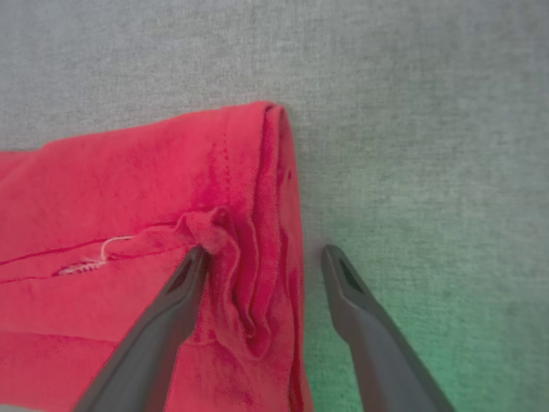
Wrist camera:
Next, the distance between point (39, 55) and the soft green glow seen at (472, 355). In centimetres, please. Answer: approximately 22.5 cm
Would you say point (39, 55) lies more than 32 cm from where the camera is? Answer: no
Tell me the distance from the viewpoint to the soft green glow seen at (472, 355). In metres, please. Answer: approximately 0.087 m
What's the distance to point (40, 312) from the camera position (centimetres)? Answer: approximately 11.4 cm
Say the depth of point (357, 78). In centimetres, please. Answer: approximately 10.3 cm
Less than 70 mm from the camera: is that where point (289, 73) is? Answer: no
